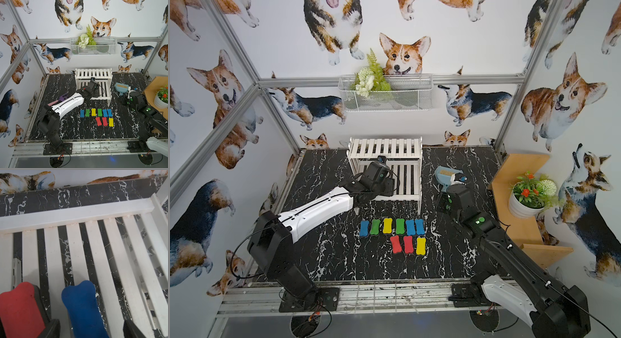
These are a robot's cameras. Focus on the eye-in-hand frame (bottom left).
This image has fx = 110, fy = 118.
> Say whether the arm needs to shift left or right to align with the red eraser at pixel (20, 313).
left
> In the tool frame, what's the up-or-down component of the offset to the red eraser at pixel (20, 313) from the tool axis? Roughly is fine. Write numbers in words.
up two millimetres
> Robot, how far forward along the approach axis is the red eraser at pixel (20, 313) from your fingertips? Roughly is fine. Write numbers in words.
nine millimetres
